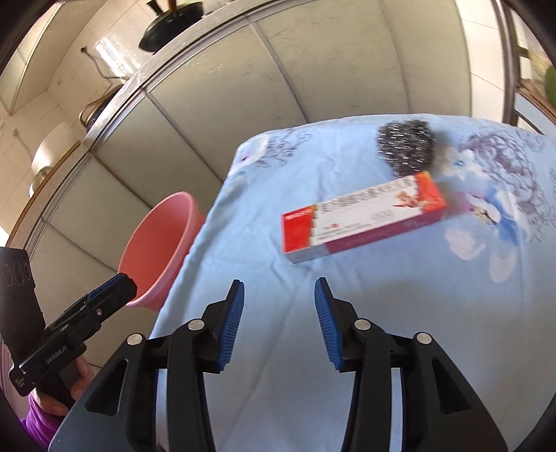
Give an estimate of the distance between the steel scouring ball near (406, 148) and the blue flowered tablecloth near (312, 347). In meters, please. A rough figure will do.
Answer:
0.18
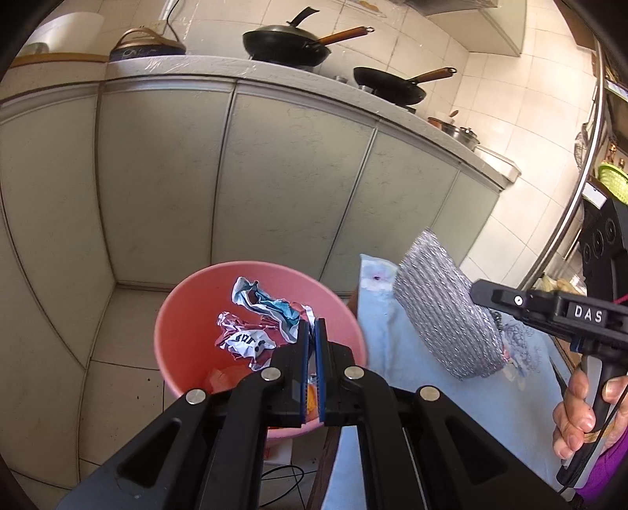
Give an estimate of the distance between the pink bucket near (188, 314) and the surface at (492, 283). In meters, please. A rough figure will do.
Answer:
0.31
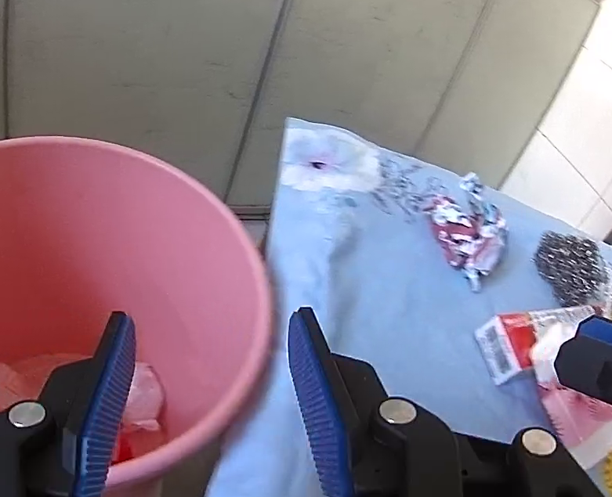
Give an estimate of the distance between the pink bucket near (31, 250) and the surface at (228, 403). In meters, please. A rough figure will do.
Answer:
0.21
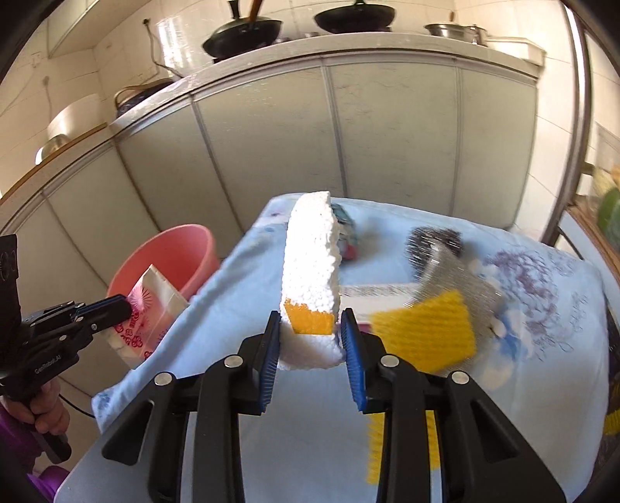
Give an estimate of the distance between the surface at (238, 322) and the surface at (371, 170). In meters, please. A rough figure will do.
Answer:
0.63
